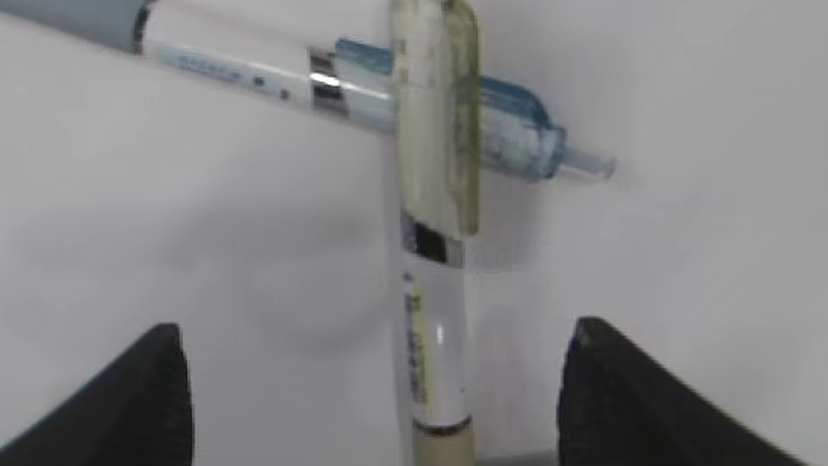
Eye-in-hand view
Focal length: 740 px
Question: Would the hand remain short of the grey pen near x=340, y=82 following a 8 cm forward move along its axis? Yes or no?
Answer: no

Question: My hand camera: how far up or down to the grey pen near x=340, y=82 from my aim? Measure in centimeters. Use signs: + is up.
Answer: 3.2

